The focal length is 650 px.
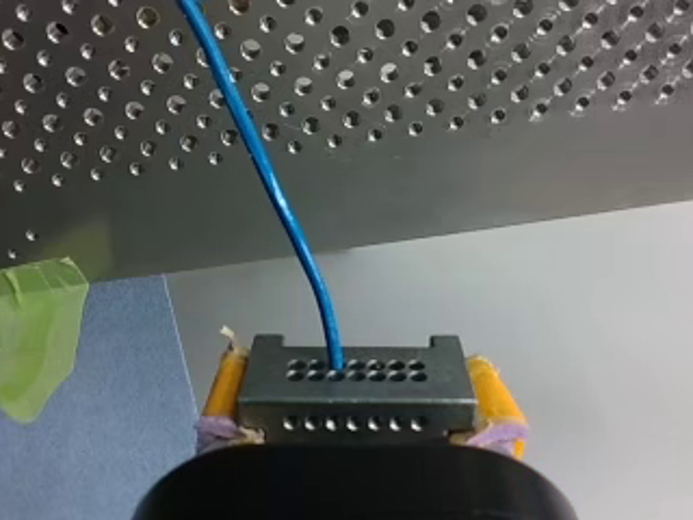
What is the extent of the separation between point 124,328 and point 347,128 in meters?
0.303

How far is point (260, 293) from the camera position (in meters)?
0.525

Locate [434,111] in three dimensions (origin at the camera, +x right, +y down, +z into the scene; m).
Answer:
(0.043, -0.072, 0.319)

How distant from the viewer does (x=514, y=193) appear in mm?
348

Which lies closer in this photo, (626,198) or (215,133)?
(215,133)

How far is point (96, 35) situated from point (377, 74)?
4.90 inches

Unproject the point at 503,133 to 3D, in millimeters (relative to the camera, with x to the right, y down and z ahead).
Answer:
(78, -63, 325)

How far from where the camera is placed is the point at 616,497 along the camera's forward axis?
679 mm

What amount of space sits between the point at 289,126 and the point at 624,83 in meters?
0.160

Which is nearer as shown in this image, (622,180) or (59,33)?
(59,33)

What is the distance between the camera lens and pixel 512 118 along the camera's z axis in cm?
32.0

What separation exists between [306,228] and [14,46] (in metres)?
0.160

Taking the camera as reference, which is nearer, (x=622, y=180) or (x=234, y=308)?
(x=622, y=180)

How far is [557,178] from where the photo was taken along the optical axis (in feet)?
1.127

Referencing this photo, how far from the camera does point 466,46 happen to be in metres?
0.297

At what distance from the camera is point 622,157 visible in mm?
337

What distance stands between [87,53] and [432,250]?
253 mm

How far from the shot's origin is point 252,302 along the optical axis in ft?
1.727

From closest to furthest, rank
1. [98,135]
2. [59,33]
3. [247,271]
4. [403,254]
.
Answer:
[59,33] < [98,135] < [403,254] < [247,271]

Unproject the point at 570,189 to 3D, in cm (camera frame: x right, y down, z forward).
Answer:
(11.9, -3.7, 34.8)

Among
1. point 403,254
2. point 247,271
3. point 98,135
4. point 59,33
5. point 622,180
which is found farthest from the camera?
point 247,271

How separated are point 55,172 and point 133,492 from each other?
340 mm

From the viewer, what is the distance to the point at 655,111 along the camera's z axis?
322 mm
